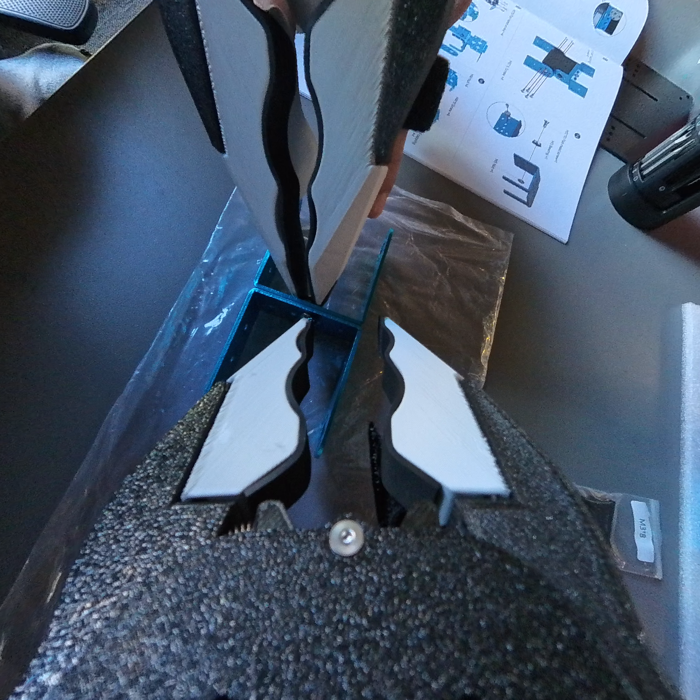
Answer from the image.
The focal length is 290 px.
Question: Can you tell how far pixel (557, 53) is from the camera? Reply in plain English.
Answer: The camera is 250 millimetres from pixel (557, 53).

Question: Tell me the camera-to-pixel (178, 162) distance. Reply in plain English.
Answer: Looks like 174 millimetres.

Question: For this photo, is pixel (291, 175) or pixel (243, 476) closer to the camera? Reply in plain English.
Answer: The closer one is pixel (243, 476).

